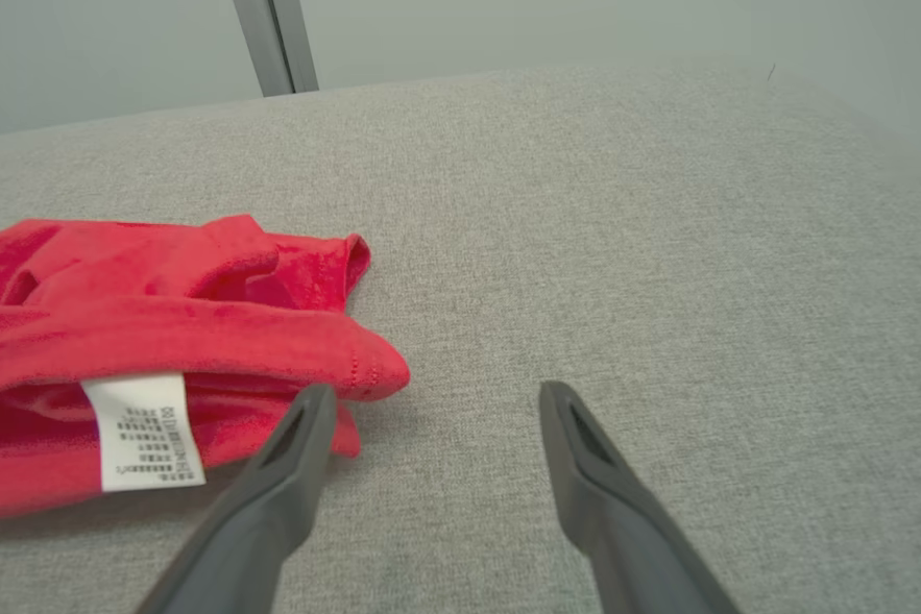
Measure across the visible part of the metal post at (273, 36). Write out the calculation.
Real span: about 7.4 cm
Opposite edges: (247, 42), (306, 29)
Apparent span = sqrt((306 - 247)^2 + (42 - 29)^2) = 60 px
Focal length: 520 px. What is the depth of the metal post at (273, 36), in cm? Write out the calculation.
Distance = focal length * real span / apparent span = 520 * 7.4 / 60 = 64.1 cm
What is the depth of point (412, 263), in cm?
22.5
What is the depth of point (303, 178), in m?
0.277
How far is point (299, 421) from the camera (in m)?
0.097
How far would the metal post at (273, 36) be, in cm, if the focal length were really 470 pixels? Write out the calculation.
Distance = focal length * real span / apparent span = 470 * 7.4 / 60 = 58.0 cm
